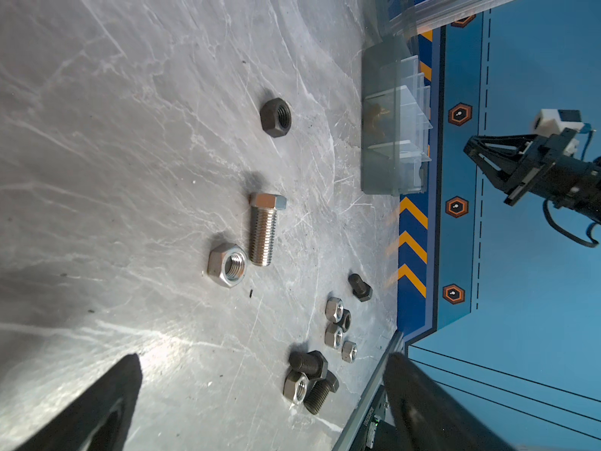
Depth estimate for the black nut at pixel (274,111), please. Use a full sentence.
The black nut at pixel (274,111) has a depth from the camera of 0.189 metres.
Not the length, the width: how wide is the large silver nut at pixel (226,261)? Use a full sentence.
To fit around the large silver nut at pixel (226,261), the fingers should spread 0.026 metres.
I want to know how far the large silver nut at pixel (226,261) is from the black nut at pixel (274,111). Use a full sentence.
The large silver nut at pixel (226,261) and the black nut at pixel (274,111) sit about 0.108 metres from each other.
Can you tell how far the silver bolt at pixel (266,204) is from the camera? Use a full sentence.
As far as I can tell, the silver bolt at pixel (266,204) is 0.177 metres from the camera.
